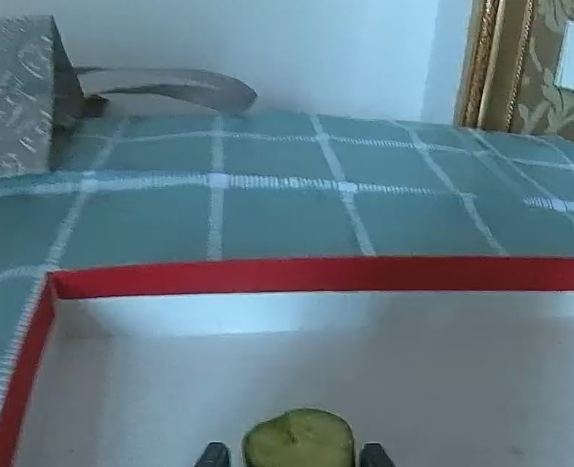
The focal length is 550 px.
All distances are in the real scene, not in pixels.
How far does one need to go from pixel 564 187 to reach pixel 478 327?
26.9 cm

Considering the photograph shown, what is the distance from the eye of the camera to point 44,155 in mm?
362

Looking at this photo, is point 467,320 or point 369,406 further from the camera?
point 467,320

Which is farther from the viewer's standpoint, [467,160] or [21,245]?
[467,160]

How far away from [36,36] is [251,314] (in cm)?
25.7

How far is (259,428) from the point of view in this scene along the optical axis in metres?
0.15

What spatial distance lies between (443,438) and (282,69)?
1.831ft

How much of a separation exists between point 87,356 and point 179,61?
506 mm

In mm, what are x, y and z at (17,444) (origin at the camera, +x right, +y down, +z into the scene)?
(-90, 66, 154)

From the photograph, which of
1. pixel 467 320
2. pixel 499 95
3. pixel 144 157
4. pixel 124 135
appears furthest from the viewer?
pixel 499 95

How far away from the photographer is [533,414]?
207mm

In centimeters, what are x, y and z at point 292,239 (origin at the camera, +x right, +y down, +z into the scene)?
(0.3, 0.4, 32.3)

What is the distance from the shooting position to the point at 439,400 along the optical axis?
8.34 inches

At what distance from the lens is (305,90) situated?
0.69 meters

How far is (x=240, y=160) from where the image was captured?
1.370 ft

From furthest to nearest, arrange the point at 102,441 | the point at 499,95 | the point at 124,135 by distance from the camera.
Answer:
the point at 499,95 > the point at 124,135 > the point at 102,441

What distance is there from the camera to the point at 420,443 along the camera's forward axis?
0.19m

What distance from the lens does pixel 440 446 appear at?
0.626 feet

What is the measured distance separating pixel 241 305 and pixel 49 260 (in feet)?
0.41

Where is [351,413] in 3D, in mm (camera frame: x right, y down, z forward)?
(25, 69, 203)

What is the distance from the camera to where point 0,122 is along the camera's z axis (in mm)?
354

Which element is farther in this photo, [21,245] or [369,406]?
[21,245]

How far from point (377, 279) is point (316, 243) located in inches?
3.18
